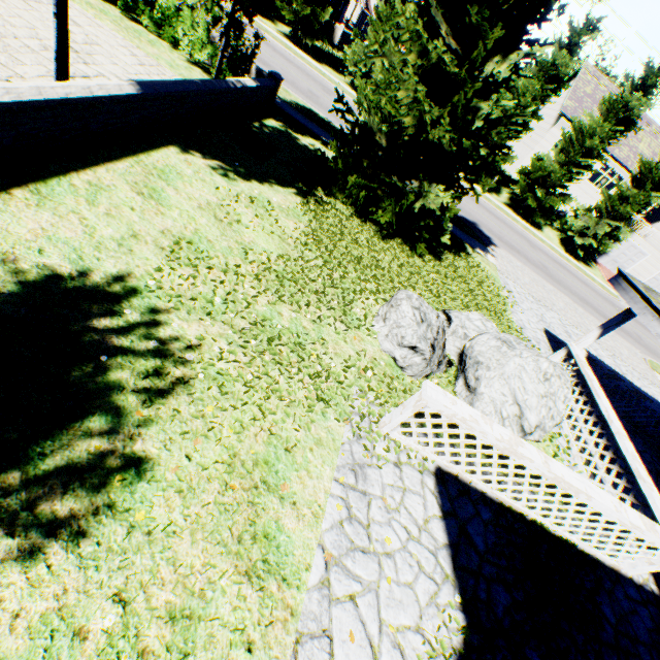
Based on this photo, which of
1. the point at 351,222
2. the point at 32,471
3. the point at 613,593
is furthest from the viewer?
the point at 351,222

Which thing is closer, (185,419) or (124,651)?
(124,651)

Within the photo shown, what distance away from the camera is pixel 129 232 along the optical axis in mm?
4836

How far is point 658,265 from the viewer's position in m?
31.8

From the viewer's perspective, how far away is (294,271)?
6.31 m

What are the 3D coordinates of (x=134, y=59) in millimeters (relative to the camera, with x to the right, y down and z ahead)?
(-5145, -7126, 8688)

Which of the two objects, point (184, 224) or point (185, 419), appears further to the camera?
point (184, 224)

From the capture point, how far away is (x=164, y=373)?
3771 mm

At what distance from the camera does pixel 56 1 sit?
202 inches

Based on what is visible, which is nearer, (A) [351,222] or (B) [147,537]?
(B) [147,537]

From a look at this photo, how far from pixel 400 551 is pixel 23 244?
18.7ft

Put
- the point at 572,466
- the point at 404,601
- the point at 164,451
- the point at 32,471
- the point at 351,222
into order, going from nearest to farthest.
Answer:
the point at 32,471, the point at 164,451, the point at 404,601, the point at 572,466, the point at 351,222

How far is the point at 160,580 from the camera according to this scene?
268cm

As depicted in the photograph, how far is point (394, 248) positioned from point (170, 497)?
822cm

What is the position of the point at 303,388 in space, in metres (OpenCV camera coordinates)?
(-0.37, 0.82, 4.64)

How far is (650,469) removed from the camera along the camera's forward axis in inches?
351

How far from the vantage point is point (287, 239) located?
687cm

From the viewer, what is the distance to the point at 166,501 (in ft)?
9.67

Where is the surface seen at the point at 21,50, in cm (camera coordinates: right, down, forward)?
(-593, -538, 634)

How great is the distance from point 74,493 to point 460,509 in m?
4.61

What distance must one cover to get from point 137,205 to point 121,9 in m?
10.4

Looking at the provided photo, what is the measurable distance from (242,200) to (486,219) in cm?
1722

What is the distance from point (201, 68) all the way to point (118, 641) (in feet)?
46.2
